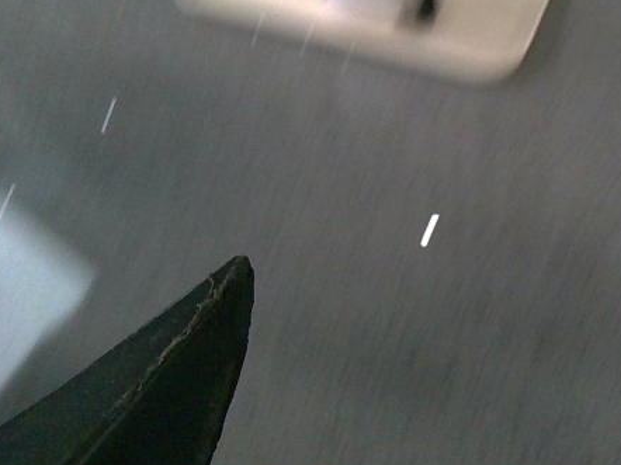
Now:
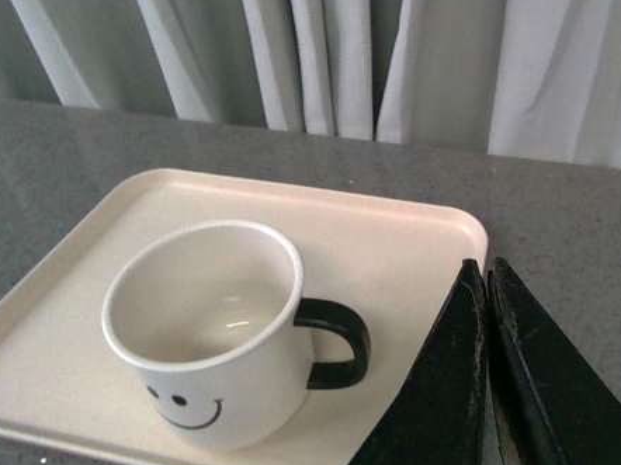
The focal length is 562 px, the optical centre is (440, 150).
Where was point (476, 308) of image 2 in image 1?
on the gripper
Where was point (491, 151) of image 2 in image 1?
out of view
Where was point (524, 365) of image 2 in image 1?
on the gripper
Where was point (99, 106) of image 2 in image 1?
out of view
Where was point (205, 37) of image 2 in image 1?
out of view
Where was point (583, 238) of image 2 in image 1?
out of view
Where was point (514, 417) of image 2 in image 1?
on the gripper
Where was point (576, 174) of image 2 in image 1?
out of view
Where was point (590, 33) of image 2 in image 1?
out of view
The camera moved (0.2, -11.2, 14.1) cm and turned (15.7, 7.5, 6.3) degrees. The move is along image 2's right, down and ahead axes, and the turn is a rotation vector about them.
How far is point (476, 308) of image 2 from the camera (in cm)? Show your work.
Same point in image 1: it moves with the camera, so can't triangulate
Estimated depth ≈ 8.3 cm
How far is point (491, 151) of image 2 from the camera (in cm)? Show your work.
Same point in image 1: out of view, so can't triangulate
Estimated depth ≈ 53.2 cm
